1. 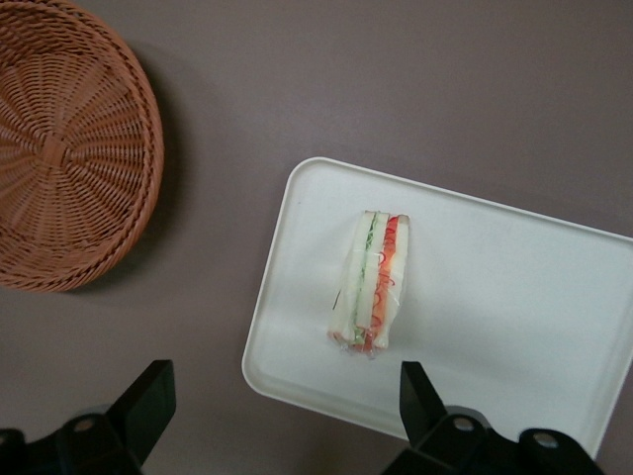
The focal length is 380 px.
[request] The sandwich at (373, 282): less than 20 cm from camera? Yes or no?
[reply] no
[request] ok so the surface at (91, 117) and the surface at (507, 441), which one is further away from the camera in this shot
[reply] the surface at (91, 117)
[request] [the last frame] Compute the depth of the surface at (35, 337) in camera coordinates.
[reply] 46.0 cm
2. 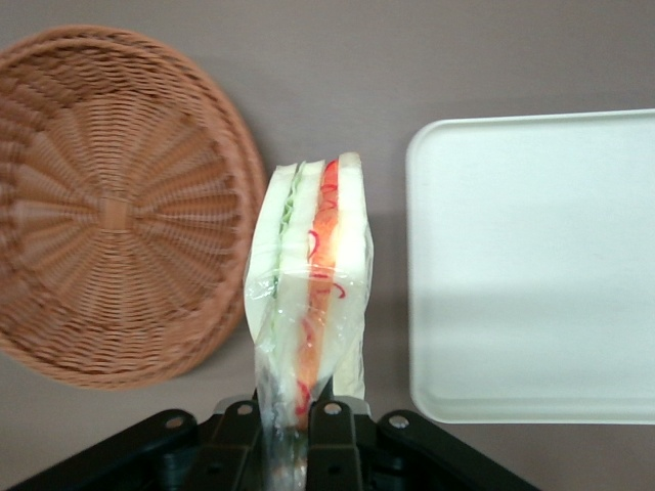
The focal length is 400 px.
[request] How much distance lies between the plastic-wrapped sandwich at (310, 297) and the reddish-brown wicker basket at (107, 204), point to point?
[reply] 29.4 cm
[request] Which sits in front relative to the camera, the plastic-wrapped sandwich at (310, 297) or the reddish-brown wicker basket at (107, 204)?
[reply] the plastic-wrapped sandwich
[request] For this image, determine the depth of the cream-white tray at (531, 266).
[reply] 34.5 cm
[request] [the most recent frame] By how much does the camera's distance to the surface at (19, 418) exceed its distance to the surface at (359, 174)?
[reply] 21.0 cm
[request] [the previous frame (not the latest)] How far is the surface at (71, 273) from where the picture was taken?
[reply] 38.7 cm
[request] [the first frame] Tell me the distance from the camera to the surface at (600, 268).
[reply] 38.1 cm
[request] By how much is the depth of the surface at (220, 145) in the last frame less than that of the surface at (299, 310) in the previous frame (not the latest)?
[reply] 8.8 cm
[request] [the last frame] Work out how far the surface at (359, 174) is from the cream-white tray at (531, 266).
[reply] 22.8 cm
